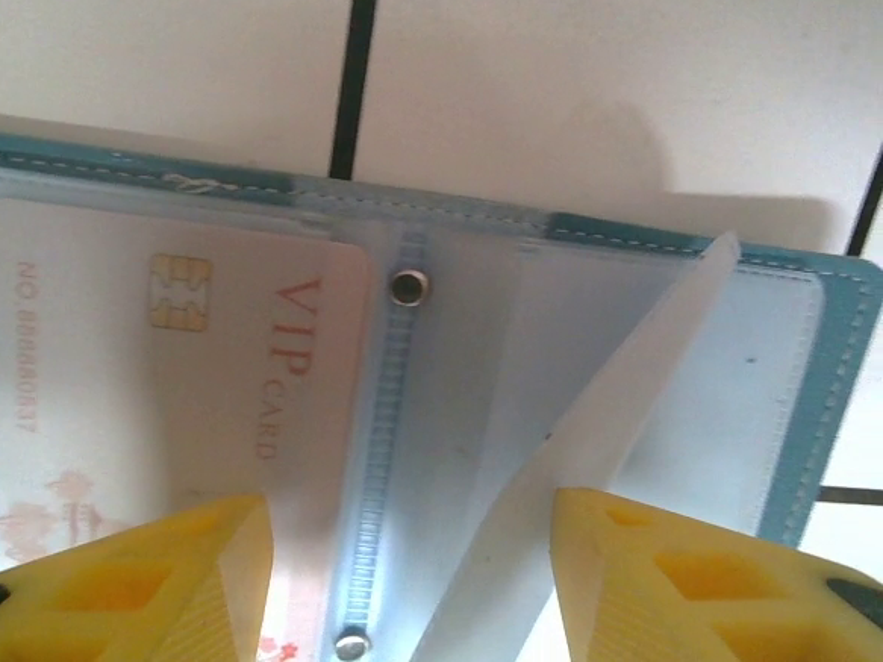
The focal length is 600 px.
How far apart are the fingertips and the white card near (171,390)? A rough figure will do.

About 4 centimeters.

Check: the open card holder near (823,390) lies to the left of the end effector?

No.

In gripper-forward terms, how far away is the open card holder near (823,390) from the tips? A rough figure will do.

About 3 centimeters.

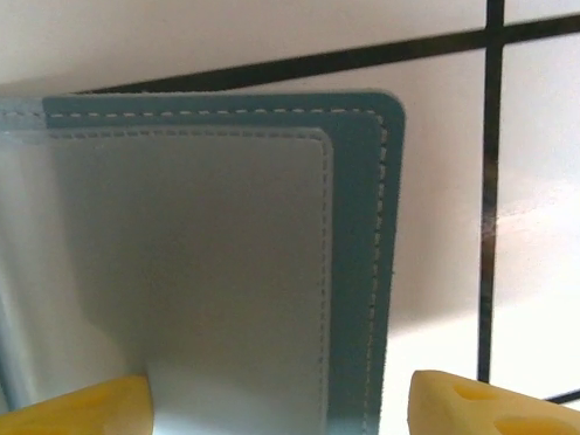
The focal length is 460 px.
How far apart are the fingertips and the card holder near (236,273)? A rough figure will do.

About 3 centimeters.

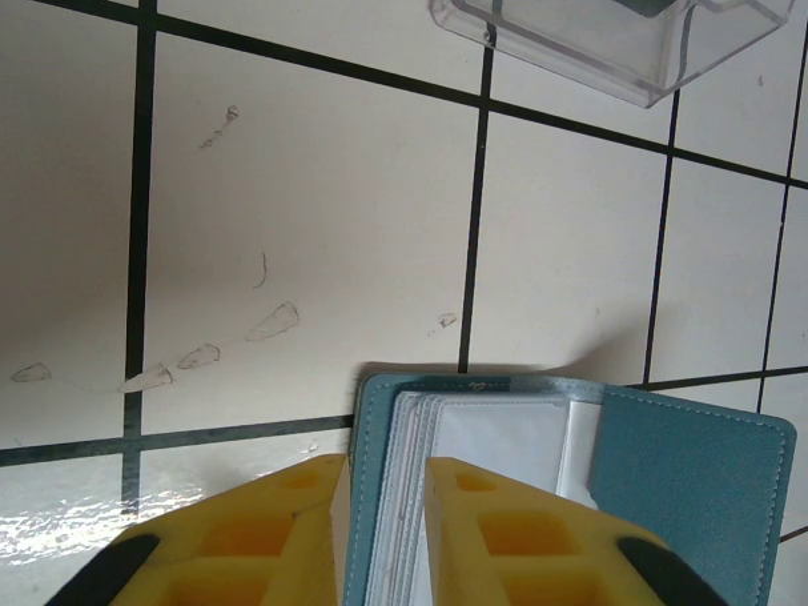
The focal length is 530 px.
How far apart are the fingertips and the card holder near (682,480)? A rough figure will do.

About 13 centimeters.

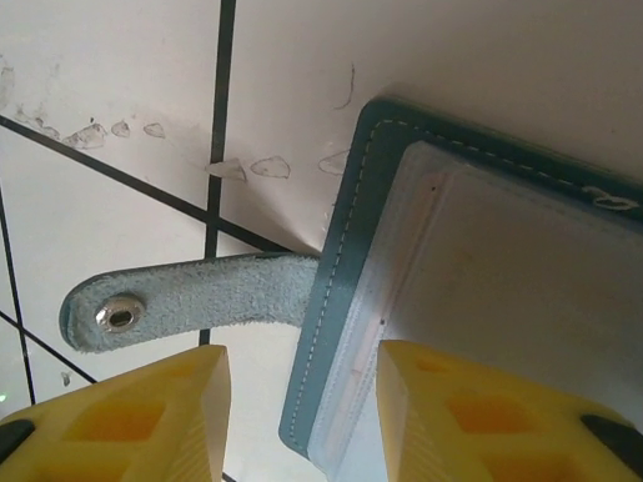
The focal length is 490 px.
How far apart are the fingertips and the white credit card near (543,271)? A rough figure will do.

About 5 centimeters.

